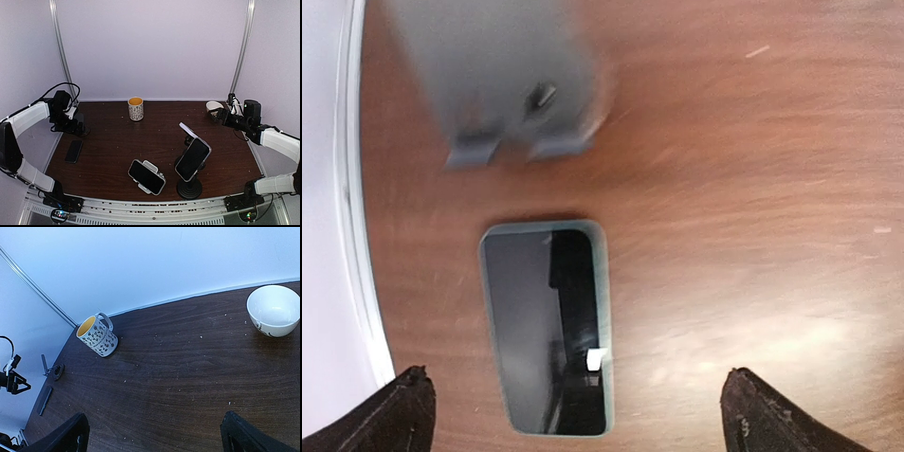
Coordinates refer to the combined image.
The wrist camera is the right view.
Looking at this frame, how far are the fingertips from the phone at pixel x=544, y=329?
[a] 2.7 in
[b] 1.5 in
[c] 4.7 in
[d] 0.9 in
c
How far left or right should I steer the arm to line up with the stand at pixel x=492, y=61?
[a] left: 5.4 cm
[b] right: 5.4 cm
a
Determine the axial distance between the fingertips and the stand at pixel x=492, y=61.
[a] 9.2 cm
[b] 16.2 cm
b
